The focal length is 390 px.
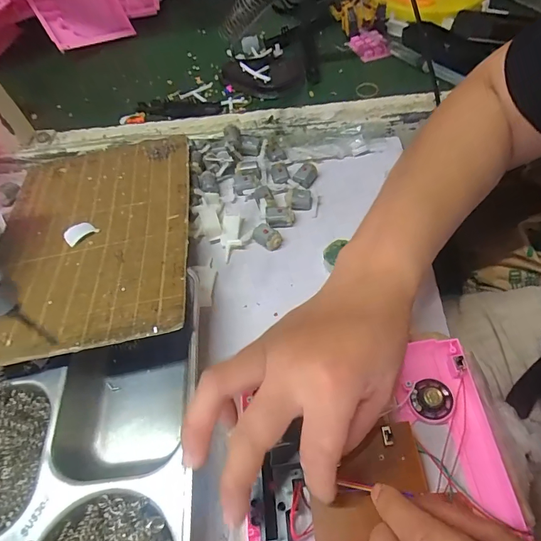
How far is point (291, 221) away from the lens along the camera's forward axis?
417 millimetres

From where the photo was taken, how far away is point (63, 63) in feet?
2.21

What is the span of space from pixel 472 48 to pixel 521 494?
1.837 feet

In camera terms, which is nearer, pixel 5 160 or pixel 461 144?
pixel 461 144

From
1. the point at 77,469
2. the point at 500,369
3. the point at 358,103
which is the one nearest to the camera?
the point at 77,469

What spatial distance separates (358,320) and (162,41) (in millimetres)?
670

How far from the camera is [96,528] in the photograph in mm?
243

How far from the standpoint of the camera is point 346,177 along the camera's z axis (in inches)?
17.76

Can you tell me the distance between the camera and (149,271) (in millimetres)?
350

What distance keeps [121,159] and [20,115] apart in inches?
5.87

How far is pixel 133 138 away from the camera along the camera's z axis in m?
0.52

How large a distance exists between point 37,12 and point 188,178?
42.9 centimetres

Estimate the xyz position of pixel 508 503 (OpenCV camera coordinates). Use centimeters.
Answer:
(14.2, 14.0, 21.5)

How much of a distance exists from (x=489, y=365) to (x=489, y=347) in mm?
18

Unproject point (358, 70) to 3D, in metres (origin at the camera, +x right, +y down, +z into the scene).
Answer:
(0.125, -0.277, 0.569)

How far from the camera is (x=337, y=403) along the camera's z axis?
0.610ft

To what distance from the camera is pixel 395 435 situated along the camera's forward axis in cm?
24.6

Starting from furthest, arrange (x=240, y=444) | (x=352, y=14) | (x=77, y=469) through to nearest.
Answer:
(x=352, y=14)
(x=77, y=469)
(x=240, y=444)

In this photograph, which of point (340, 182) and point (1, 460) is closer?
point (1, 460)

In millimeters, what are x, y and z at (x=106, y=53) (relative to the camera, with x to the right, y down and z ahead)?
(-266, -352, 693)

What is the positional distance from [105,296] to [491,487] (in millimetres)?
315

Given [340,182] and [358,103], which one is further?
[358,103]

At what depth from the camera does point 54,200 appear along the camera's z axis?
447mm
